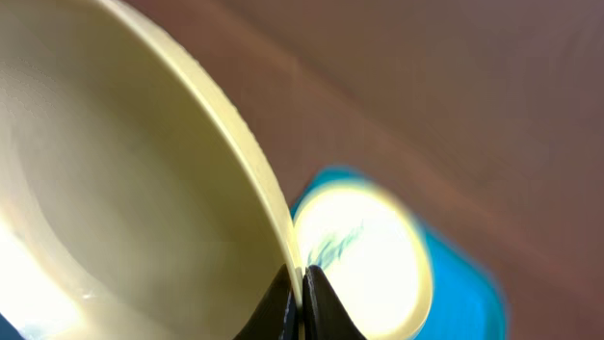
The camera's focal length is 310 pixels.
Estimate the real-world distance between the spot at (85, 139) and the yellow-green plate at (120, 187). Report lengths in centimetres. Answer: Roughly 2.1 centimetres
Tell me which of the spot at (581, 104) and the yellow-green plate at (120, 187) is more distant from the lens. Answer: The spot at (581, 104)
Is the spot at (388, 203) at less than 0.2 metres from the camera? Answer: No
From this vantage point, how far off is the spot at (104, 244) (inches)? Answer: Roughly 5.3 inches
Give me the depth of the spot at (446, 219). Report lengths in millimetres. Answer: Roughly 468 millimetres
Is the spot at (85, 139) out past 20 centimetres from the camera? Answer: No
